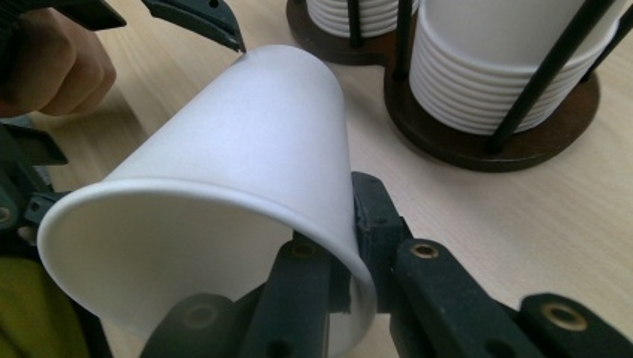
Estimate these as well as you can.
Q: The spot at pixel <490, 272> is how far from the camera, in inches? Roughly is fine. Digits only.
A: 6
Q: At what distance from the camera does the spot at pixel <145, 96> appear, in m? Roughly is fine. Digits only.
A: 0.23
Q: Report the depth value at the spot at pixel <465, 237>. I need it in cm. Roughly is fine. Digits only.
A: 15
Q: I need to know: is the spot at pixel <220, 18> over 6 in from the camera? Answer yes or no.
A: no
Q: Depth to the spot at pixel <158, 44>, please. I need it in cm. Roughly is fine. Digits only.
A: 25
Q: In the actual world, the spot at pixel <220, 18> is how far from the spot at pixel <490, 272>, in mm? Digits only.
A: 151
